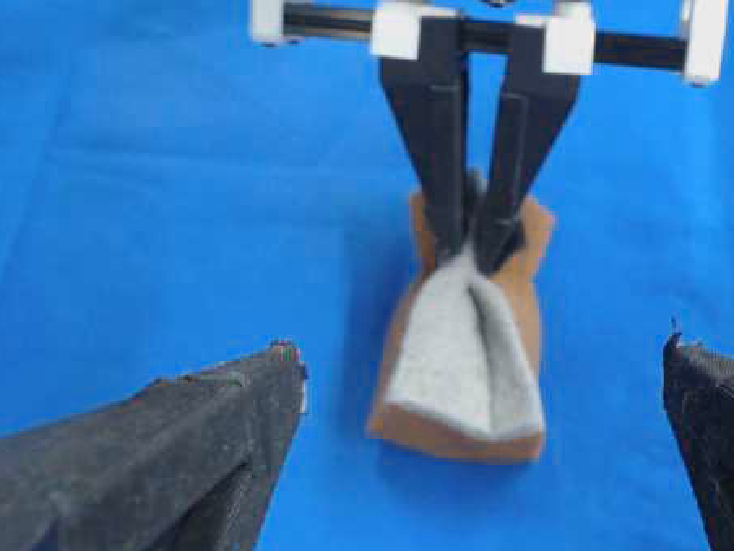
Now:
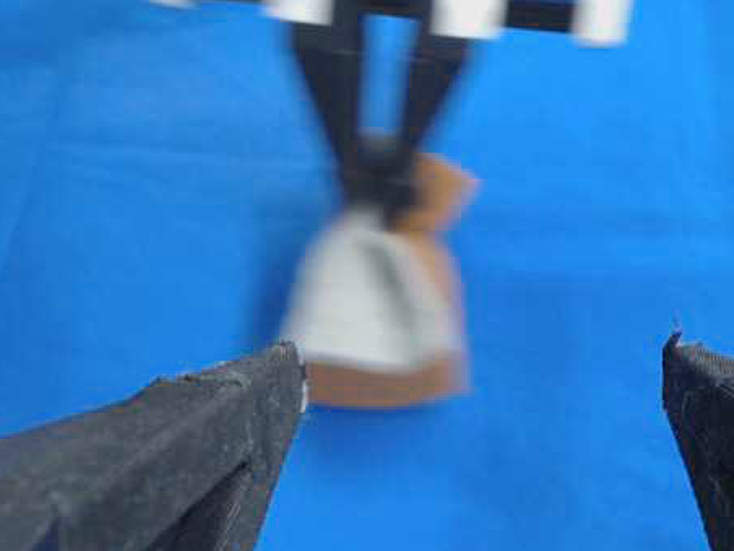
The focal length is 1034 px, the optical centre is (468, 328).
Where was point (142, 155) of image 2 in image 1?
[143, 158]
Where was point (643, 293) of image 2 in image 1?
[646, 298]
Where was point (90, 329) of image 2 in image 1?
[91, 332]
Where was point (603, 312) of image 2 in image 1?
[605, 317]
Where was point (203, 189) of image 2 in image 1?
[205, 193]
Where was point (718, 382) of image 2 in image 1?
on the gripper
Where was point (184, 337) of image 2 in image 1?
[185, 341]
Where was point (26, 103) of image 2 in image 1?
[28, 106]
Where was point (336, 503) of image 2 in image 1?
[338, 507]
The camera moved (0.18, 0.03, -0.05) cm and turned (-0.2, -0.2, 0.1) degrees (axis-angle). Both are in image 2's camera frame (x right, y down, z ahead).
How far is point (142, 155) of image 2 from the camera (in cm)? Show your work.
In image 1: (143, 158)
Lens distortion: small
With the camera's turn undone = (143, 158) rotated by (0.2, 0.2, -0.1) degrees = (146, 155)
Shift in x = 146 - 142 = 4 px, too small to triangulate
Depth by eye ≈ 39.9 cm
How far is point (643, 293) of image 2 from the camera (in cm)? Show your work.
In image 1: (646, 298)
Lens distortion: small
With the camera's turn undone = (646, 298) rotated by (0.2, 0.2, -0.1) degrees = (650, 294)
Shift in x = 650 - 643 = 7 px, too small to triangulate
Depth by eye ≈ 37.4 cm
